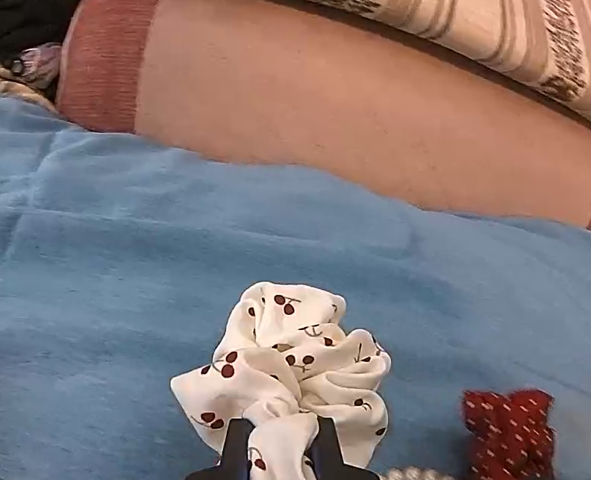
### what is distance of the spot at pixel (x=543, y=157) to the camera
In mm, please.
539 millimeters

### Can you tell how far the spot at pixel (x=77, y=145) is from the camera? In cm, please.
38.3 centimeters

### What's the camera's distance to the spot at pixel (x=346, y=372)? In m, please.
0.136 meters

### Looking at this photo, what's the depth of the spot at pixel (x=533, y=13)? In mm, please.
453 millimeters

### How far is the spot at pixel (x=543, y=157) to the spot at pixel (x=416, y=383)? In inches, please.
17.2 inches

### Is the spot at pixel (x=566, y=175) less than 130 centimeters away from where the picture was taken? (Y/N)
Y

